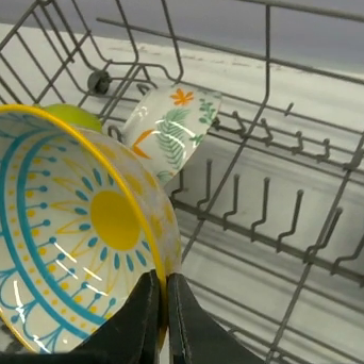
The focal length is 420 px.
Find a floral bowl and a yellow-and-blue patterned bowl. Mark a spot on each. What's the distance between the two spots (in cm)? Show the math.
Floral bowl: at (172, 130), depth ≈ 34.7 cm
Yellow-and-blue patterned bowl: at (65, 247), depth ≈ 21.3 cm
Difference across the image ≈ 9.9 cm
Depth difference = 34.7 − 21.3 = 13.4 cm
Straight-line distance = √(difference across the image² + depth difference²) = √(9.9² + 13.4²) = 16.7 cm
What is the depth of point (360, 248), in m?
0.359
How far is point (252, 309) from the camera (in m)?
0.368
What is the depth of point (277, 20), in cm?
48.3
